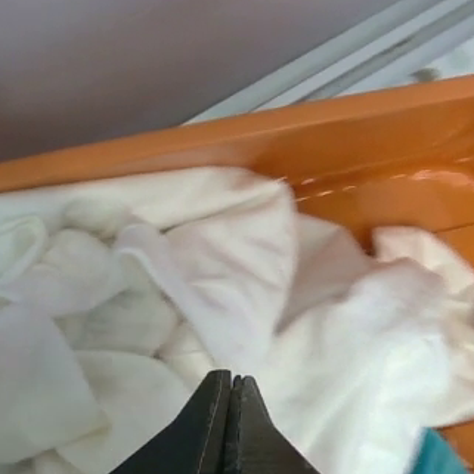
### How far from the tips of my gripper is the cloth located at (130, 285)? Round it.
Around 6 centimeters.

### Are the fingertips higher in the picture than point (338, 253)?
No.

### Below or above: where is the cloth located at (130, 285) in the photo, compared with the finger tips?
Above.

